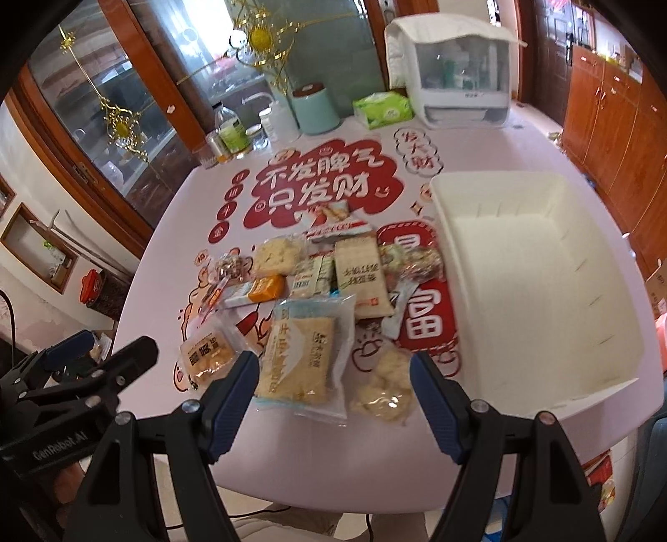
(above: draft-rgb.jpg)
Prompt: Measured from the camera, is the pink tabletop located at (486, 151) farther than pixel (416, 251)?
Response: Yes.

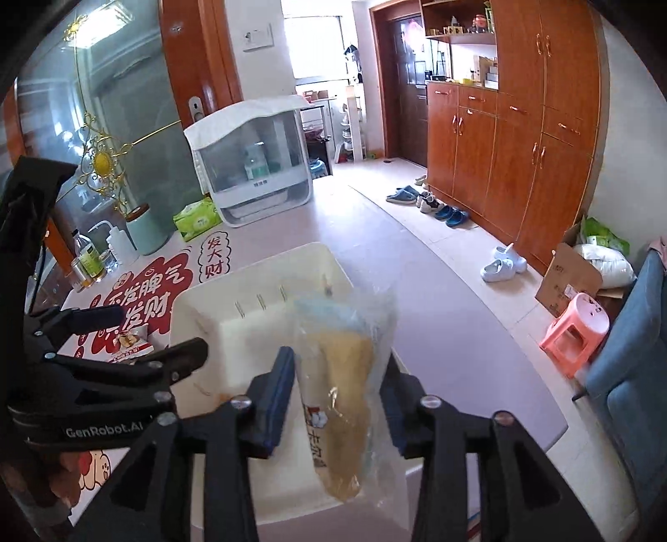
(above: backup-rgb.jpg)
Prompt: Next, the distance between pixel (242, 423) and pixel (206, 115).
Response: 766 millimetres.

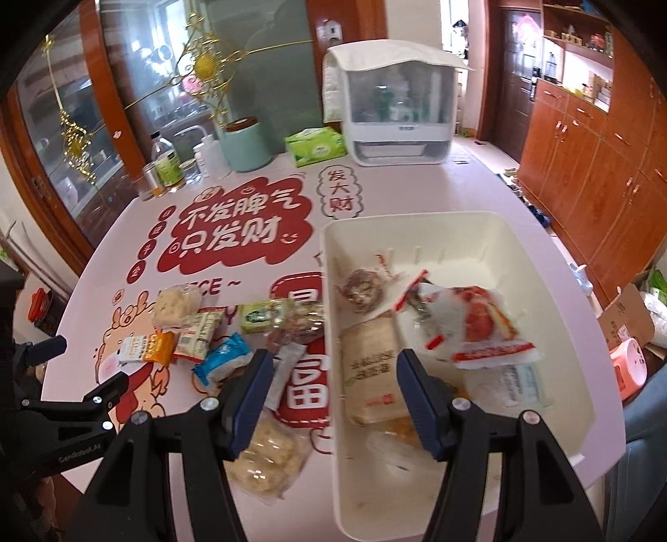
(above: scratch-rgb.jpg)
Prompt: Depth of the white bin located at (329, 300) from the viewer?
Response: 232 millimetres.

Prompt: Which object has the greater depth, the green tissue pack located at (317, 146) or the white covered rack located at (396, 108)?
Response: The green tissue pack.

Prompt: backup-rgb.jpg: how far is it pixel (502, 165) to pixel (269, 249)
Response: 1575 millimetres.

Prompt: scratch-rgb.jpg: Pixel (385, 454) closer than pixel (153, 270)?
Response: Yes.

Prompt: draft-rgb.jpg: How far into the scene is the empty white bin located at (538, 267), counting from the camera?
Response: 277 millimetres.

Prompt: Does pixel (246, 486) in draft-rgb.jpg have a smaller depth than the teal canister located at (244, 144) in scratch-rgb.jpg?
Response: Yes.

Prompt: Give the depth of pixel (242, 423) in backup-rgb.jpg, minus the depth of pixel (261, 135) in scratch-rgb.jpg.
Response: -476 millimetres.

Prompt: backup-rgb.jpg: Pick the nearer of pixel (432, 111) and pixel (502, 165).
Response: Pixel (502, 165).

